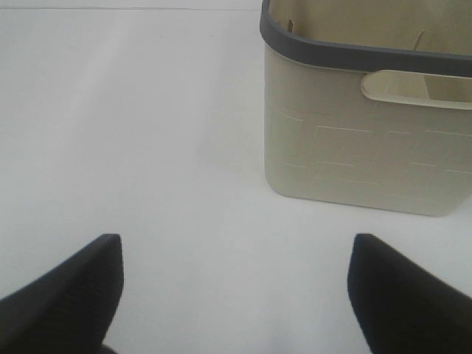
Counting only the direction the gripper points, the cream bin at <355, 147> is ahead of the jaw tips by 20.6 centimetres.
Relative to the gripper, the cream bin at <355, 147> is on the right.
